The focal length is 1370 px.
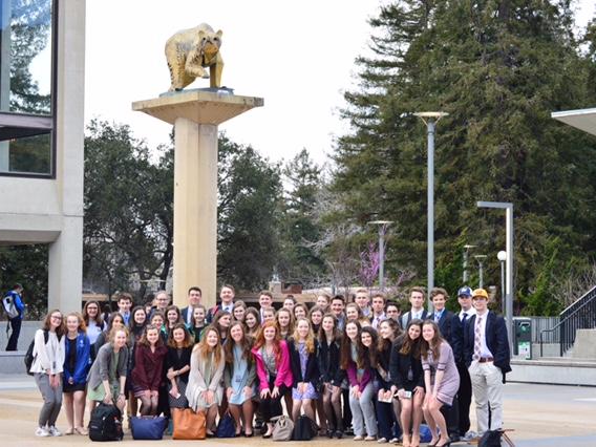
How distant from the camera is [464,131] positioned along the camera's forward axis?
2505 inches

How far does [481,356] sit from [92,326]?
5665 millimetres

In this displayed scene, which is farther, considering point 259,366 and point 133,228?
point 133,228

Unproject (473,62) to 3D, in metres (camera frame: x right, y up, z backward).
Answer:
(8.11, 7.43, -63.38)

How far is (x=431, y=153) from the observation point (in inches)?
1471

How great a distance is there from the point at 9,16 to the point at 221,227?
38.7m

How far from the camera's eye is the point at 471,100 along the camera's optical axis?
204 feet

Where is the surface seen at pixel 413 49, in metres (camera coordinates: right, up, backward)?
(5.82, 8.72, -69.05)

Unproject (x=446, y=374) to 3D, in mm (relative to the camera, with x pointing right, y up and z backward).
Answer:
(1735, -1759, -16057)

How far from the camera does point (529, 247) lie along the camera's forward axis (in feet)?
199

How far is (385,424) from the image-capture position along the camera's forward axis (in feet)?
55.5

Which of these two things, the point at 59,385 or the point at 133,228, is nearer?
the point at 59,385

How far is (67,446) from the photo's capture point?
1654 cm

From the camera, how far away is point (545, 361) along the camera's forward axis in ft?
99.9

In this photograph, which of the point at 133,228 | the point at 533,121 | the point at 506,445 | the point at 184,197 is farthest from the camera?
the point at 133,228

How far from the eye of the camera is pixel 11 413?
21170 millimetres

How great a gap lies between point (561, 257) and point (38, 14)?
1234 inches

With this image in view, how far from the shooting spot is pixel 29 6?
36.7 m

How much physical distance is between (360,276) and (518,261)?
17.0 m

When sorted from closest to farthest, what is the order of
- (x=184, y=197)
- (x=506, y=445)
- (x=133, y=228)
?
1. (x=506, y=445)
2. (x=184, y=197)
3. (x=133, y=228)

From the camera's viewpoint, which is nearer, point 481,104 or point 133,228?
point 481,104

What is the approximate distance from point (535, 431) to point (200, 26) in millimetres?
15955

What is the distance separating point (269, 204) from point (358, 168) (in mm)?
7328
